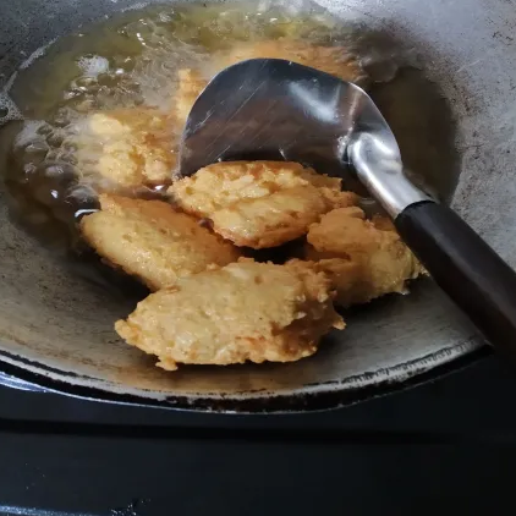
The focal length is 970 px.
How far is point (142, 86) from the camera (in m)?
0.551
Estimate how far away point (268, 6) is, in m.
0.579
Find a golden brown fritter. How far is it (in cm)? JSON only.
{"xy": [235, 316], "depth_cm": 40.6}
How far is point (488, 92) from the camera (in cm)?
51.2
